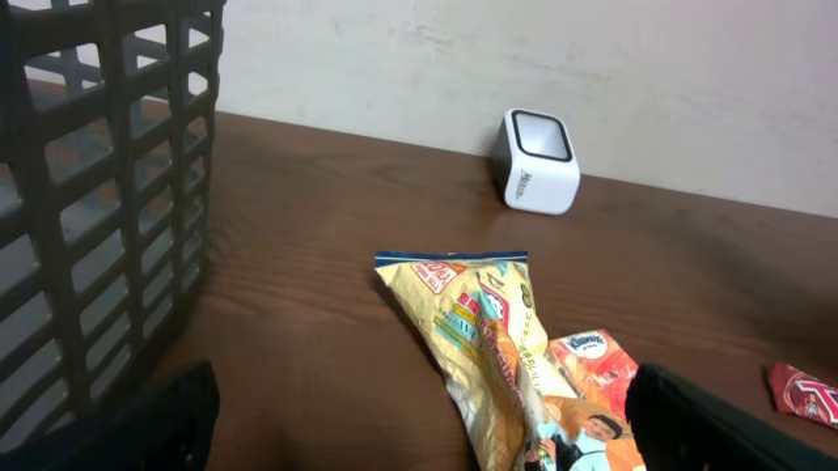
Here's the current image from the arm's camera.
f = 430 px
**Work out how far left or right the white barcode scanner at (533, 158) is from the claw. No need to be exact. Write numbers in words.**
Right: thirteen centimetres.

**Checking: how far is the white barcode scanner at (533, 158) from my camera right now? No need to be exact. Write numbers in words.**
Fifty centimetres.

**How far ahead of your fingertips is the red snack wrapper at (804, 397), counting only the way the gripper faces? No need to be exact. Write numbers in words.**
Eighteen centimetres.

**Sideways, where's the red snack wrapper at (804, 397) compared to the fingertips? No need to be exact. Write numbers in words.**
Right: thirty-one centimetres.

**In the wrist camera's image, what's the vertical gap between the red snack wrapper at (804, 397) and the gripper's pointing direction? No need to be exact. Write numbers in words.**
Down: nineteen centimetres.

